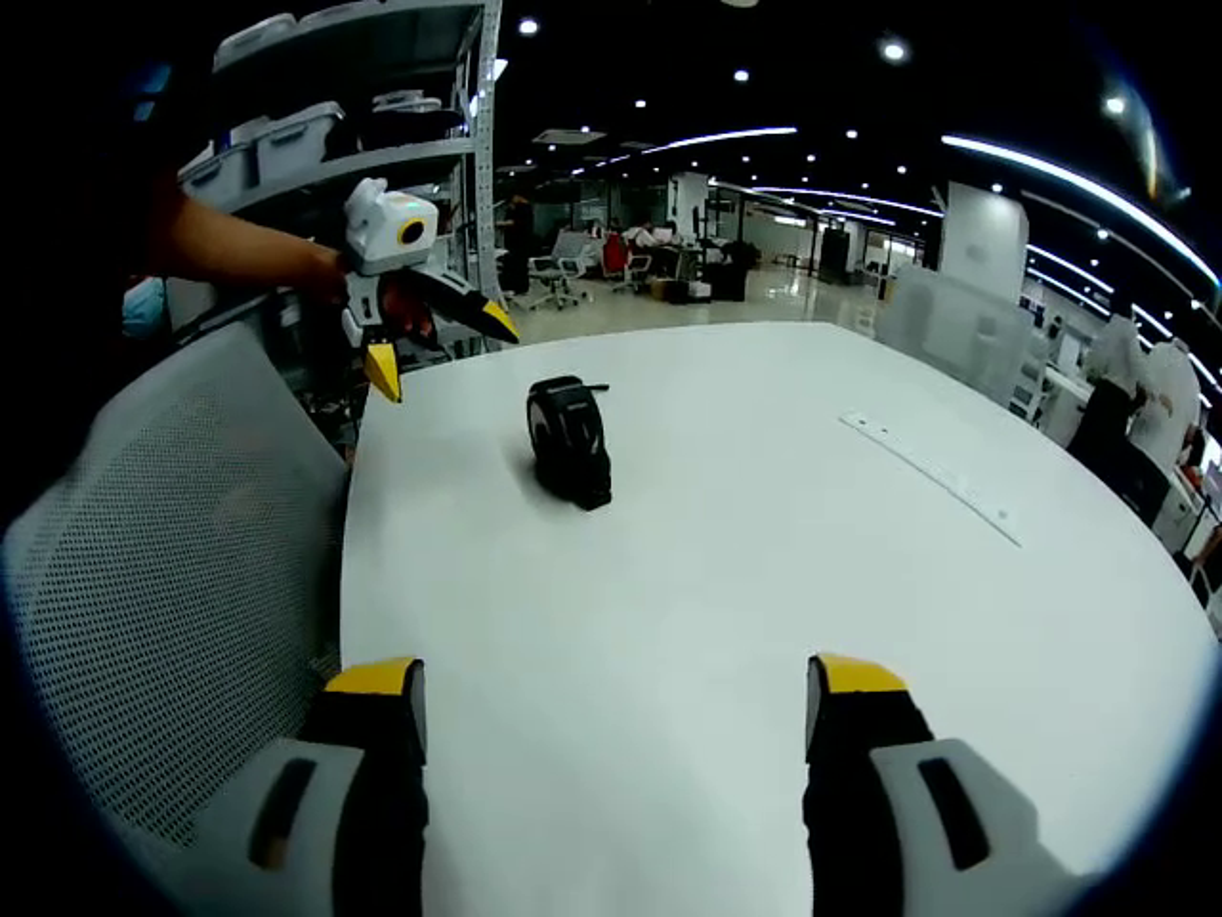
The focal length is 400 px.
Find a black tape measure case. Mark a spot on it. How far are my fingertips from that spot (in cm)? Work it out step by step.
Where the fingertips would meet: pixel (631, 657), depth ≈ 12.5 cm
Black tape measure case: pixel (562, 409), depth ≈ 30.4 cm
Forward = object depth - fingertip depth = 30.4 - 12.5 = 17.9 cm
Right of the fingertips ≈ -4.7 cm
Down from the fingertips ≈ -11.0 cm
Total distance = √(forward² + right² + down²) = √(17.9² + (-4.7)² + (-11.0)²) = 21.5 cm
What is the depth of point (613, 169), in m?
5.118
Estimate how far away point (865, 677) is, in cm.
7.1
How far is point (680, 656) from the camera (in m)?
0.216
